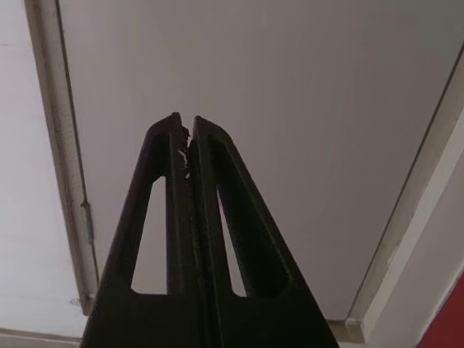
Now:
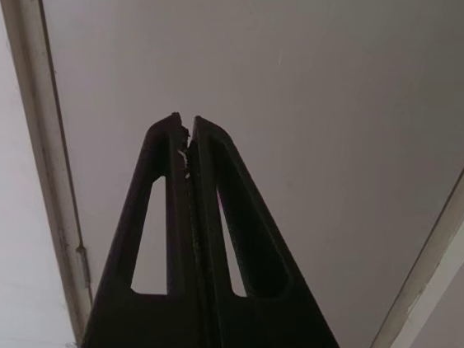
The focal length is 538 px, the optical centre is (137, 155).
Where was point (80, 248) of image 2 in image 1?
[84, 204]
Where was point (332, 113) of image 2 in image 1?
[312, 67]
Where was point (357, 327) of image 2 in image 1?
[341, 281]
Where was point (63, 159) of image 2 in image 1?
[69, 116]
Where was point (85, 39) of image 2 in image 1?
[91, 0]
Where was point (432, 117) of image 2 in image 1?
[401, 70]
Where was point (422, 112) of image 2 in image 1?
[392, 66]
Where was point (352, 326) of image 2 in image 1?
[336, 279]
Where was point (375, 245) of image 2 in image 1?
[355, 196]
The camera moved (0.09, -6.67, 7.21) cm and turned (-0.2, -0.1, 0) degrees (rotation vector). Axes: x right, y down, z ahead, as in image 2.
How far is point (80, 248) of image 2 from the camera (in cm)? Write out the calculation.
In image 1: (84, 204)
Lens distortion: small
Corrected for the turn = (84, 204) rotated by (0.2, 0.1, 0) degrees = (85, 202)
Parallax in y = 202 - 248 = -46 px
Pixels from centre = 202 - 155 = 47 px
Depth = (focal length * move down - pixels from centre * move ahead) / parallax = (538 * (-6.67) - 47 * 7.21) / (-46) = (-3588.46 - 338.87) / (-46) = -3927.33 / (-46) = 85.4 cm
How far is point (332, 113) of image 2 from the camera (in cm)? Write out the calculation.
In image 1: (312, 67)
Lens distortion: small
Corrected for the turn = (312, 67) rotated by (0.2, 0.1, 0) degrees = (313, 65)
Parallax in y = 65 - 113 = -48 px
Pixels from centre = 65 - 155 = -90 px
Depth = (focal length * move down - pixels from centre * move ahead) / parallax = (538 * (-6.67) - (-90) * 7.21) / (-48) = (-3588.46 - (-648.9)) / (-48) = -2939.56 / (-48) = 61.2 cm
